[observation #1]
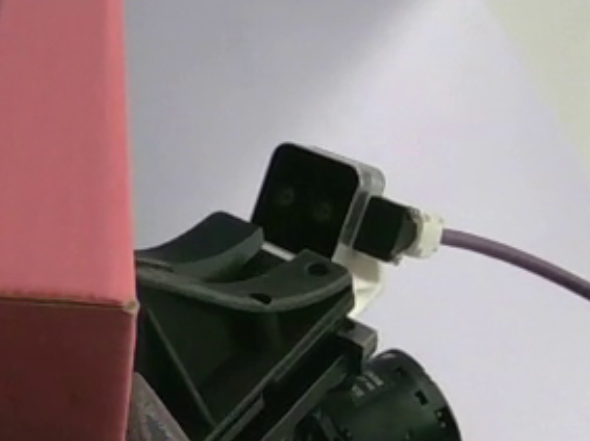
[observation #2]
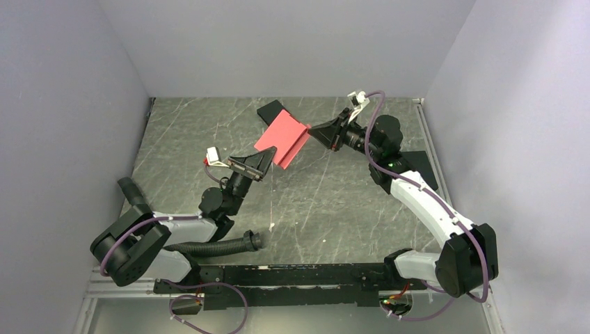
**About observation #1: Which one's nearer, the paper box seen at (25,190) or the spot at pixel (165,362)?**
the paper box seen at (25,190)

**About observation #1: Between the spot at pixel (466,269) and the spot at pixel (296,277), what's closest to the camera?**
the spot at pixel (296,277)

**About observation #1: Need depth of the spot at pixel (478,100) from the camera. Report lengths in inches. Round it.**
about 38 inches

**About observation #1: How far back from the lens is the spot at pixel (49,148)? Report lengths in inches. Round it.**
about 5 inches

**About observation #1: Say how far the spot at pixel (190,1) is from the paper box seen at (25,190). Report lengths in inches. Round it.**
about 33 inches

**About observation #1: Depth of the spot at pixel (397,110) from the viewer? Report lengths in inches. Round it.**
about 37 inches

